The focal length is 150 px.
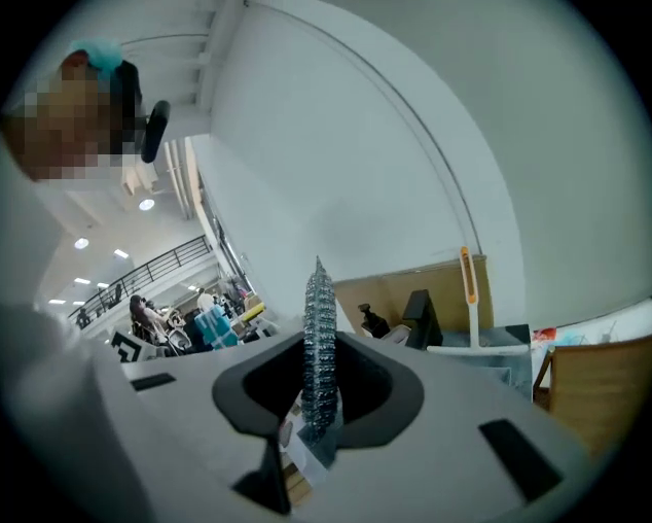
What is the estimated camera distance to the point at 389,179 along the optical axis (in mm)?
372

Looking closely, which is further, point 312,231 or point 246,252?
point 246,252

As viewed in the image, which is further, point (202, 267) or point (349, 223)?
point (202, 267)

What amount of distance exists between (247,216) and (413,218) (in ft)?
4.053

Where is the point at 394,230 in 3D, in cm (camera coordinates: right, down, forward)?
(20.1, -9.1, 42.8)

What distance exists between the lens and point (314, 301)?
0.099m

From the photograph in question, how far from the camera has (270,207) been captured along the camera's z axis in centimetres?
85.9

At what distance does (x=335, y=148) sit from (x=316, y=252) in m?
0.449

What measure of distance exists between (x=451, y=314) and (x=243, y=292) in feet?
14.400

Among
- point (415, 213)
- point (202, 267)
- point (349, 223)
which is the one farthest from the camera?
point (202, 267)

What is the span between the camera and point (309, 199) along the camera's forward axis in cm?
61.6

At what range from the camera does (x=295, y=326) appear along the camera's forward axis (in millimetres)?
1169

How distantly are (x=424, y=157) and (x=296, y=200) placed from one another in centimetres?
53.3

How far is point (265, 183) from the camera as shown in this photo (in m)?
0.791

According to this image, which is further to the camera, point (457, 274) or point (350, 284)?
point (350, 284)

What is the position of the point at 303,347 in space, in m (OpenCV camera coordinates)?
(-0.013, 0.052, 0.087)

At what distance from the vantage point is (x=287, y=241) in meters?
0.883

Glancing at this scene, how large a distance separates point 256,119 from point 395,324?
118.2 centimetres

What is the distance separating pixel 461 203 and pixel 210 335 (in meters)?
2.678

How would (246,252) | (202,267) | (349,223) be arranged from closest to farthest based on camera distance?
(349,223)
(246,252)
(202,267)

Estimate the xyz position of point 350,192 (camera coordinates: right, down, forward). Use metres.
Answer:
(0.079, -0.225, 0.472)

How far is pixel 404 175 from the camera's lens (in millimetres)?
340

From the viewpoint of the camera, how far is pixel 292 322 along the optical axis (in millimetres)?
1174
